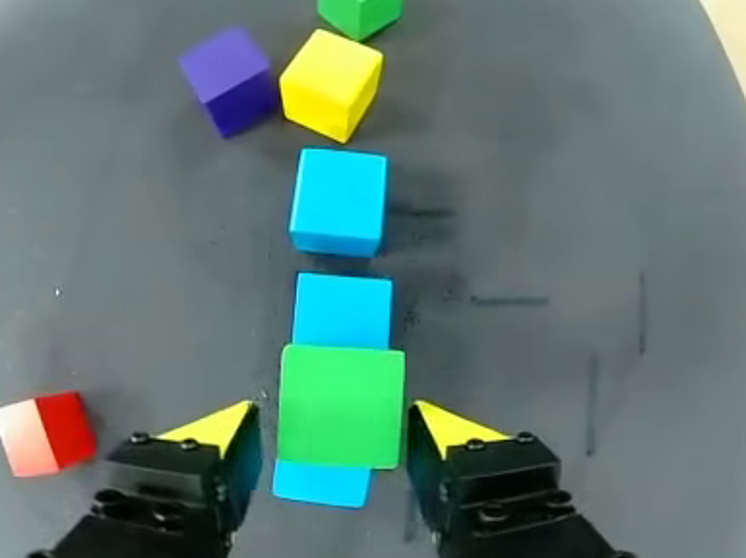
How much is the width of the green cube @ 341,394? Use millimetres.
29 mm
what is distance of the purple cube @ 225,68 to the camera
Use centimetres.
14.2 cm
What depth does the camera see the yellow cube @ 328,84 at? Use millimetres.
141 mm
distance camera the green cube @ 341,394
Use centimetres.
9.3 cm
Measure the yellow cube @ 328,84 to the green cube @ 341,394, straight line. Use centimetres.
10.8 cm
